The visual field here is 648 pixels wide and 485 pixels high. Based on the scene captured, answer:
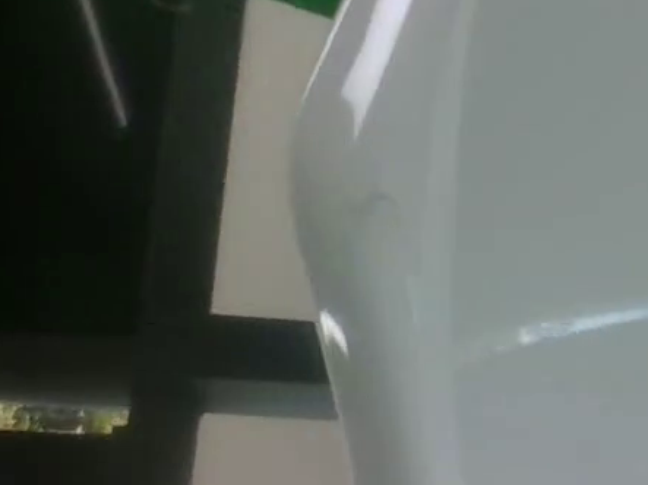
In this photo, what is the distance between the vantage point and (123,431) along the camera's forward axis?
1177 mm

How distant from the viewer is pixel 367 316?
0.343m

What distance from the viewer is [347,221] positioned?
349mm

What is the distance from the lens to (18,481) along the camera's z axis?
1.183m
